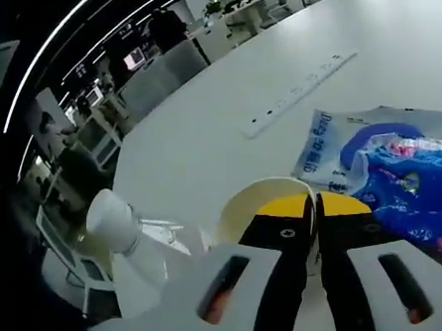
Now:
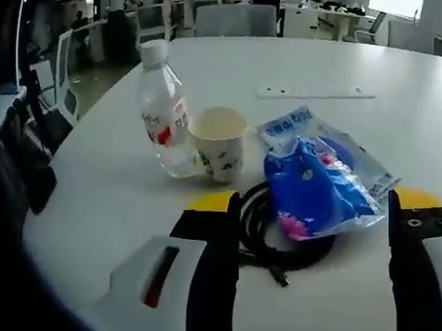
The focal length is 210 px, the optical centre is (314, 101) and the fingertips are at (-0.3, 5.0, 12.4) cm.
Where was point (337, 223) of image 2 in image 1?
out of view
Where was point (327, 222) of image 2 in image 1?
out of view
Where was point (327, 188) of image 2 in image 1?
out of view
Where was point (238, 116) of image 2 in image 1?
[274, 183]
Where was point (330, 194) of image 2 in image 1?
out of view
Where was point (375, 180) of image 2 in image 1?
out of view
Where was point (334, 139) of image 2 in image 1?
[376, 121]
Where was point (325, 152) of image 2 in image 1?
[390, 142]
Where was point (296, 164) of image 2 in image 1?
[389, 181]
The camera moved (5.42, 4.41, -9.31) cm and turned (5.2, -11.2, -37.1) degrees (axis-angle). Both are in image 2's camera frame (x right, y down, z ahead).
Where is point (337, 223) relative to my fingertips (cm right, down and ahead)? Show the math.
In image 1: out of view, so can't triangulate
Depth ≈ 15.7 cm
Right of the camera ≈ 1.9 cm
Down from the camera ≈ 10.5 cm
From the fingertips = (right, down, depth) - fingertips = (1.9, 10.5, 15.7) - (-0.3, 5.0, 12.4) = (2.2, 5.5, 3.3) cm
Would closing now pinch that exact spot? no
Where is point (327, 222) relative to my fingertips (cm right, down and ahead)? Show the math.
In image 1: out of view, so can't triangulate
Depth ≈ 16.3 cm
Right of the camera ≈ 1.2 cm
Down from the camera ≈ 10.7 cm
From the fingertips = (right, down, depth) - fingertips = (1.2, 10.7, 16.3) - (-0.3, 5.0, 12.4) = (1.5, 5.7, 3.9) cm
Would closing now pinch that exact spot? no
